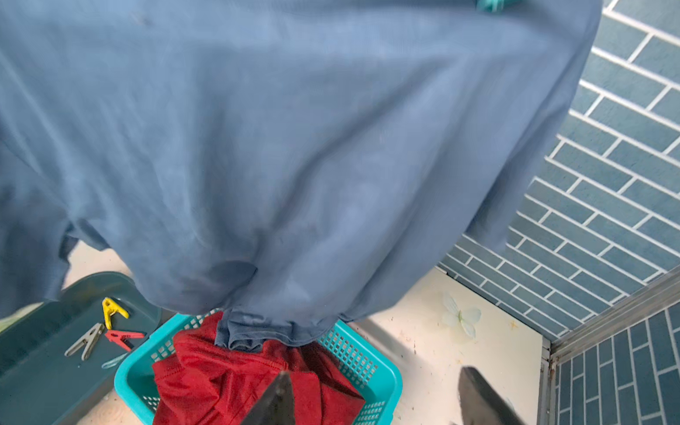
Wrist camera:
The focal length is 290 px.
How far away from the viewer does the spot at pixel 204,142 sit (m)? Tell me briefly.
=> 0.179 m.
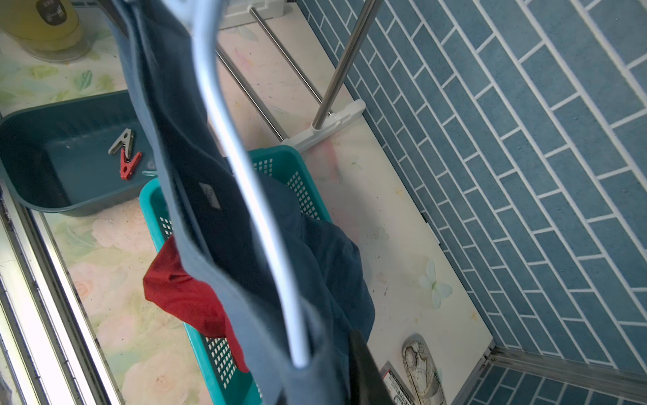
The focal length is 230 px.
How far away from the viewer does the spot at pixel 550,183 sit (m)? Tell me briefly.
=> 0.418 m.
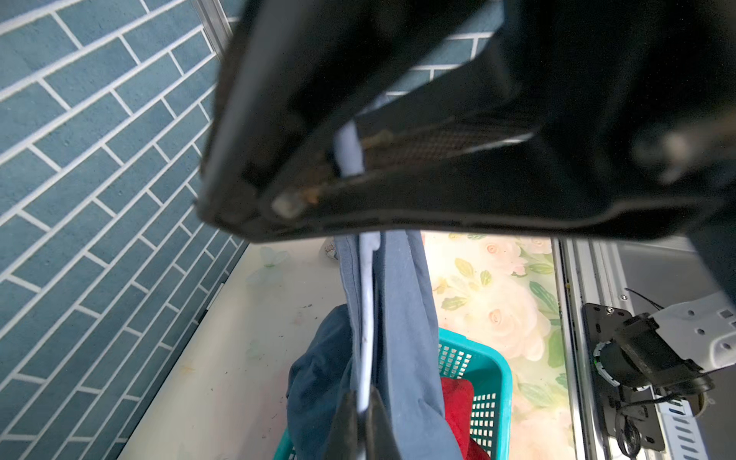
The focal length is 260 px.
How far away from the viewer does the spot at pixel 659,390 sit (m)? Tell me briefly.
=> 0.367 m.
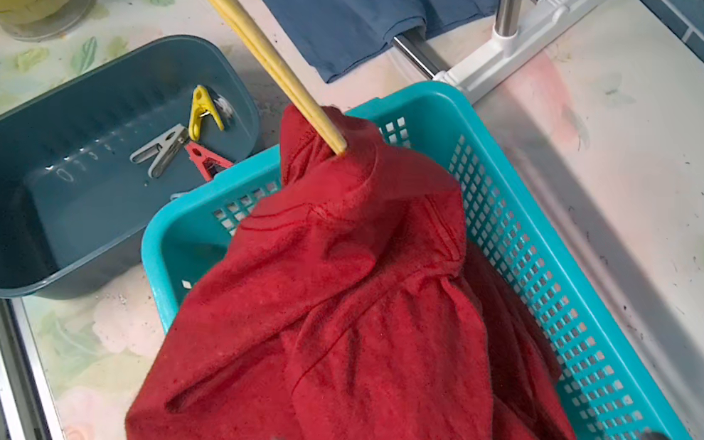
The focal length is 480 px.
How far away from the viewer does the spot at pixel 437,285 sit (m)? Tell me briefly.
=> 0.275 m.
